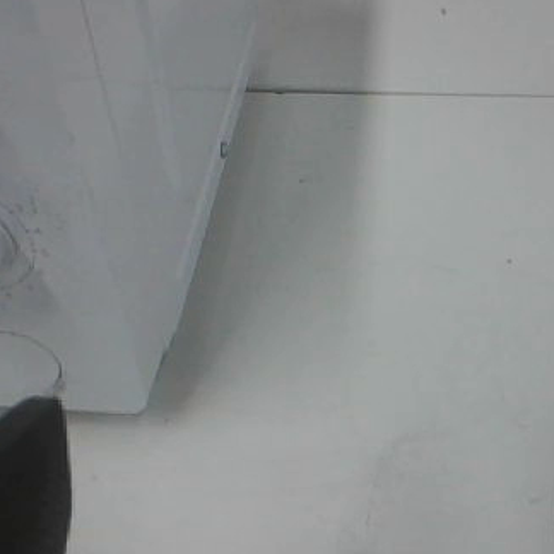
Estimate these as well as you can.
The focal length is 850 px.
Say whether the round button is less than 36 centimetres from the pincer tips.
yes

